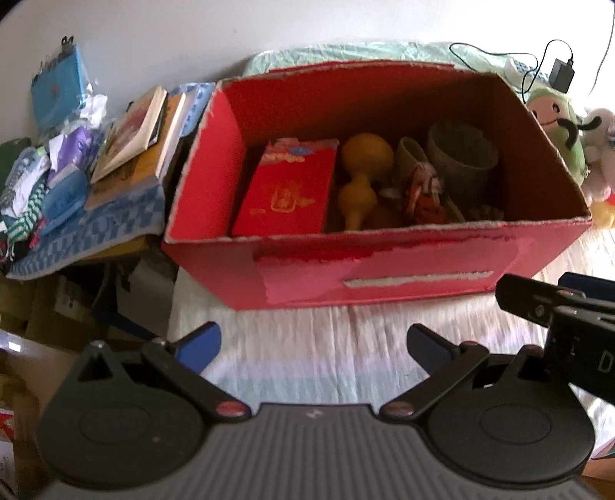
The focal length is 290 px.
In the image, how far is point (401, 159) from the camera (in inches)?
11.05

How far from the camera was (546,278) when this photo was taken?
0.242m

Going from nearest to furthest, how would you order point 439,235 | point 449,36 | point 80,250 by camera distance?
point 439,235
point 80,250
point 449,36

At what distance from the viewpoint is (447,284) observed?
214mm

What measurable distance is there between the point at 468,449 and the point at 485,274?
193 millimetres

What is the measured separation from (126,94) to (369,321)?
81.3cm

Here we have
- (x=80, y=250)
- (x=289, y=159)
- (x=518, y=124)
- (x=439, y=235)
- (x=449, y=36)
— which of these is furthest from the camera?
(x=449, y=36)

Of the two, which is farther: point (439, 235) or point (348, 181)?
point (348, 181)

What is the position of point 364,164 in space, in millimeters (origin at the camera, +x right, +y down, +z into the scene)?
(50, -93, 279)

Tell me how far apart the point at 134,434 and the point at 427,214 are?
0.811ft

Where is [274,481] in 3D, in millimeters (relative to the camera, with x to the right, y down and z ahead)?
(-7, 40, 38)

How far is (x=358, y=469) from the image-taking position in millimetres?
41

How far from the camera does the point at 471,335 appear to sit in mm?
232

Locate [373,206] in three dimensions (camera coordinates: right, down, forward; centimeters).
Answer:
(5.6, -4.8, 27.5)

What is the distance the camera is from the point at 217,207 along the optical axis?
0.236 metres

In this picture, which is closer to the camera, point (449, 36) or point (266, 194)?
point (266, 194)

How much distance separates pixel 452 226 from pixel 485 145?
0.207 meters

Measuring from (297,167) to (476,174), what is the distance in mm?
184

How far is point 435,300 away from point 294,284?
137 mm

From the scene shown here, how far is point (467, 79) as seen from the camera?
22.6 centimetres

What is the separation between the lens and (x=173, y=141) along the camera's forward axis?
0.420 metres

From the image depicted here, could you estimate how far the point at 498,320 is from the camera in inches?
9.18

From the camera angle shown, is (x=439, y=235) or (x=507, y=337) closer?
(x=439, y=235)
